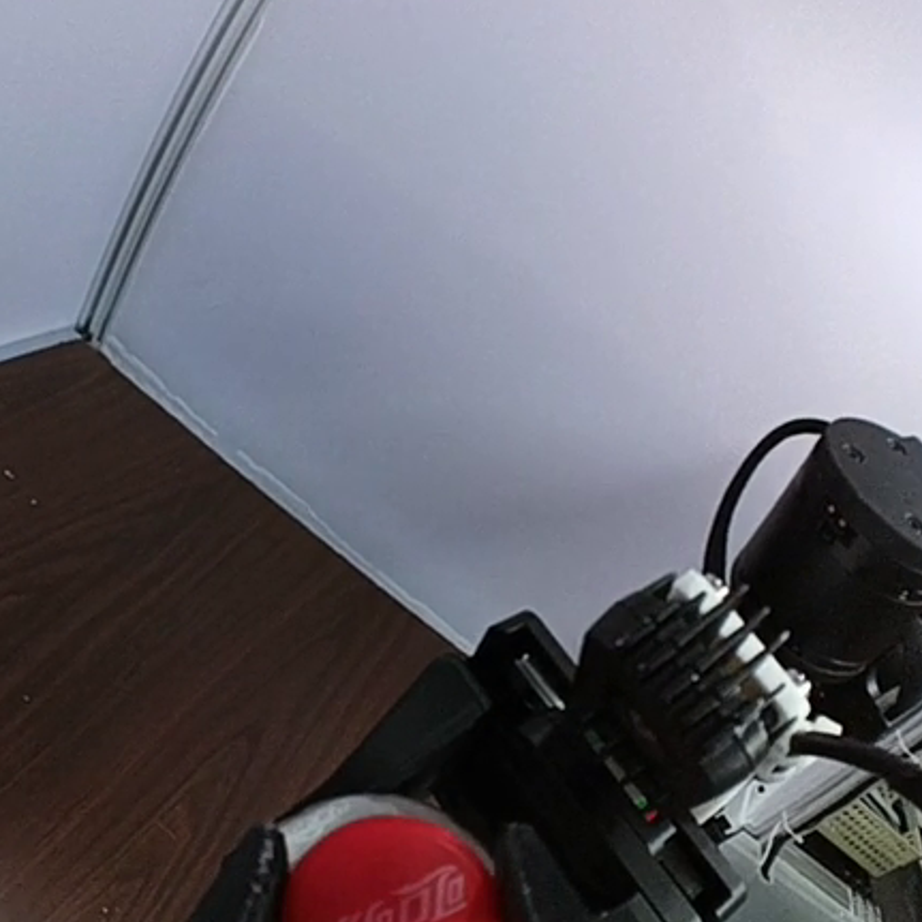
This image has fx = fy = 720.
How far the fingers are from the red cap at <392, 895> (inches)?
~0.6 in
